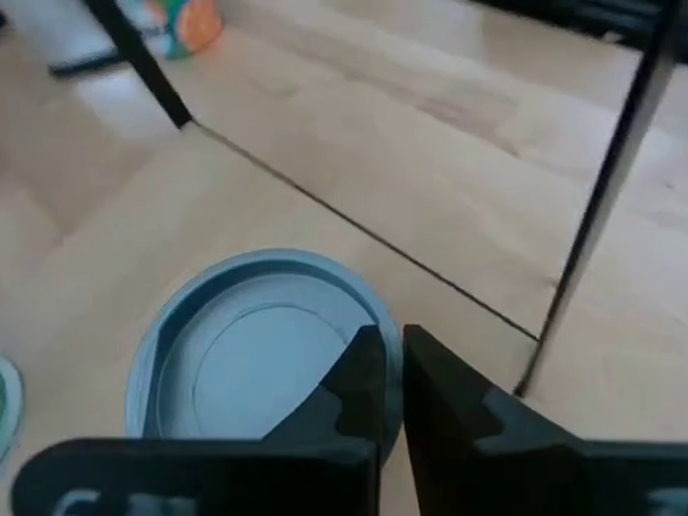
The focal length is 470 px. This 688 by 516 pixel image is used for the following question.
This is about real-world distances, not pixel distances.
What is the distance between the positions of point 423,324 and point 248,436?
69mm

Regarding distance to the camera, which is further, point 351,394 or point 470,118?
point 470,118

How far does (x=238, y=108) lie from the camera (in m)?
0.31

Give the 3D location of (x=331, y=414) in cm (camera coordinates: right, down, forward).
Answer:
(-0.2, 2.2, 6.5)

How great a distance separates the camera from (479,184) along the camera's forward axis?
23.1cm

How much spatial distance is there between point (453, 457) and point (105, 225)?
205 mm

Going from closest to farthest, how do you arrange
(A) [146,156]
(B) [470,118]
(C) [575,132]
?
(C) [575,132] → (B) [470,118] → (A) [146,156]

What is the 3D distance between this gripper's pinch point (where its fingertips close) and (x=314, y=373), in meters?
0.02

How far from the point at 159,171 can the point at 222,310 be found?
0.428 ft

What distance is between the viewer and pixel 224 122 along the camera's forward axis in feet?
1.00

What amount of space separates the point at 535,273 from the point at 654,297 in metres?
0.05

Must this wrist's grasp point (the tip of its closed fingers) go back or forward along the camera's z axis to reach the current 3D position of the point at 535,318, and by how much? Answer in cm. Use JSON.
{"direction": "forward", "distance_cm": 8.3}

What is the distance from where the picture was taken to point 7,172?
0.34 metres

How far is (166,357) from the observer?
122 mm

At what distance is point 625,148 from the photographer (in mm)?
61

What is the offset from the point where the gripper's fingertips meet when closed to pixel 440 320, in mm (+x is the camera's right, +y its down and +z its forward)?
(22, 0, 45)

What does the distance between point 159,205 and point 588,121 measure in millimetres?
215

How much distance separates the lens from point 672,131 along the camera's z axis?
219 mm

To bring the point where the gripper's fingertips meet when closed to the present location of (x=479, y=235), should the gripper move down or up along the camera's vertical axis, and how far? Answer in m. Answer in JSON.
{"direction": "up", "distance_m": 0.031}

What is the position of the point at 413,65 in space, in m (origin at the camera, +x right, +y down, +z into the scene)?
(0.043, -0.118, 0.286)

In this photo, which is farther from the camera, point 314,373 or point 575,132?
point 575,132

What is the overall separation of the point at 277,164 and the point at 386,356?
0.20 meters

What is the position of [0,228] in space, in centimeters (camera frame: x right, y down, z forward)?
(-23.0, -2.0, 31.0)

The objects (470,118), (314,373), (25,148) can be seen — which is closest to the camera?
(314,373)

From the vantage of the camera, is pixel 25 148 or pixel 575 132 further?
pixel 25 148

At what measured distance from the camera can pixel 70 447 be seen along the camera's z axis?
0.04 metres

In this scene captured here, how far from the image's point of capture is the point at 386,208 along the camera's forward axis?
238mm
